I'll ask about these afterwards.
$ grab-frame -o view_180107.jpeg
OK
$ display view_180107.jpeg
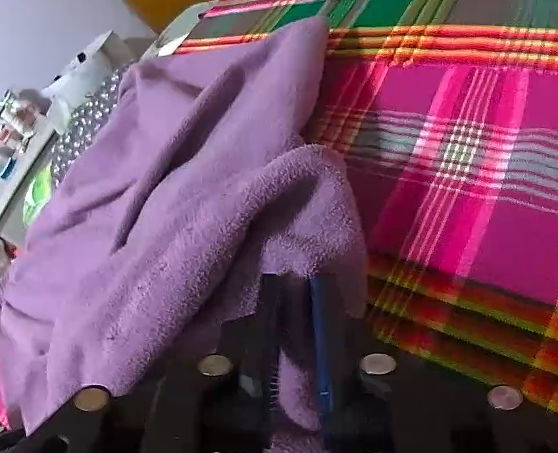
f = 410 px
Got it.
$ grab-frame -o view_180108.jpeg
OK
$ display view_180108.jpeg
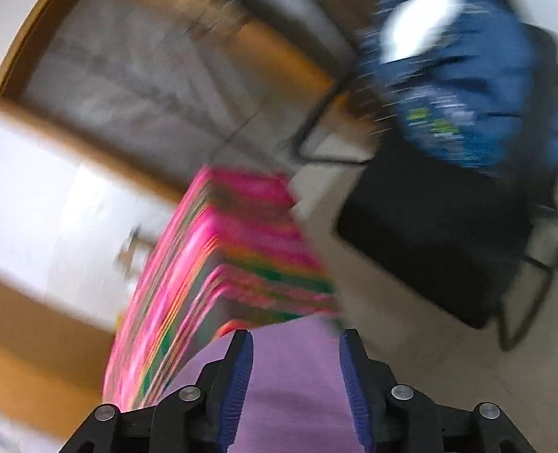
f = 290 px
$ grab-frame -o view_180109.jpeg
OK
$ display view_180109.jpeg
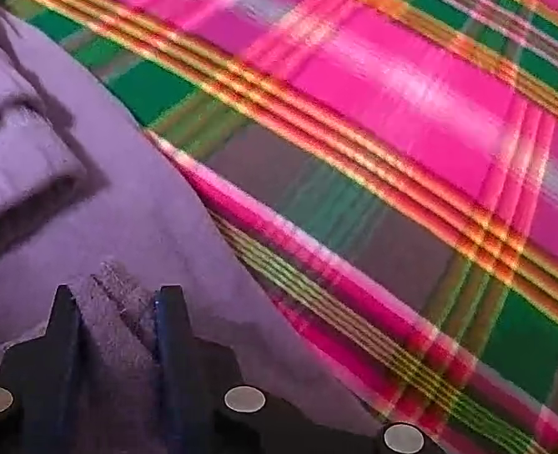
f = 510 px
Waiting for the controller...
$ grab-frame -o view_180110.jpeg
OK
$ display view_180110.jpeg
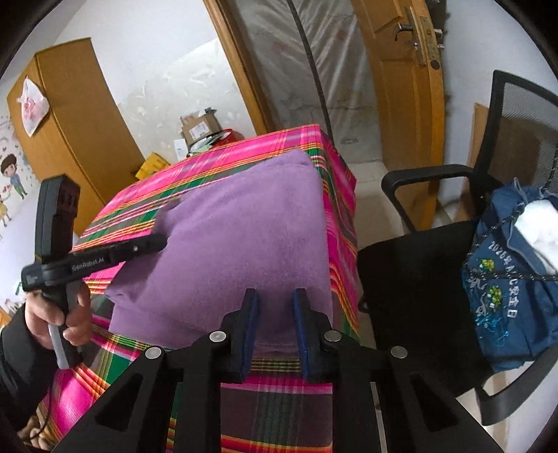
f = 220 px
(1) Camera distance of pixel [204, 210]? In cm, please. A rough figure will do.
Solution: 20 centimetres
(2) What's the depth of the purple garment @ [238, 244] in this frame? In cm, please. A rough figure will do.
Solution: 15 centimetres
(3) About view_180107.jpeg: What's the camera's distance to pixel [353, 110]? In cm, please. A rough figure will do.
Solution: 20 centimetres
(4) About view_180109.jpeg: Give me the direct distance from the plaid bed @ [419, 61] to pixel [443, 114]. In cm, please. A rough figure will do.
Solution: 4 centimetres
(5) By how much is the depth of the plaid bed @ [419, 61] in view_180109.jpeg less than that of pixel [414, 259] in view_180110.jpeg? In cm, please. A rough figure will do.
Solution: 17 centimetres
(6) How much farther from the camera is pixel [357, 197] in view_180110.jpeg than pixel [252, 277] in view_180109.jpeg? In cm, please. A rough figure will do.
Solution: 117 centimetres
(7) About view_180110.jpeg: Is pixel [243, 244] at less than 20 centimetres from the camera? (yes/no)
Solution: yes
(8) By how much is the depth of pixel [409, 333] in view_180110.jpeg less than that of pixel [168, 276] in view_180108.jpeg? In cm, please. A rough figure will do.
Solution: 10 centimetres
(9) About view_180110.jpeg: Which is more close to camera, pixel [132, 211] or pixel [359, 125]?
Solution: pixel [132, 211]
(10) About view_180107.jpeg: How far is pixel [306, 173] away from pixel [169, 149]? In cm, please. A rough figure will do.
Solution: 12 centimetres
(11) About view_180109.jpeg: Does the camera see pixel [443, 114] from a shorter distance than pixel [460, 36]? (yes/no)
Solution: yes
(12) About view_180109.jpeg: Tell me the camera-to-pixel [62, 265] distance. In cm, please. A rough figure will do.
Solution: 16 centimetres
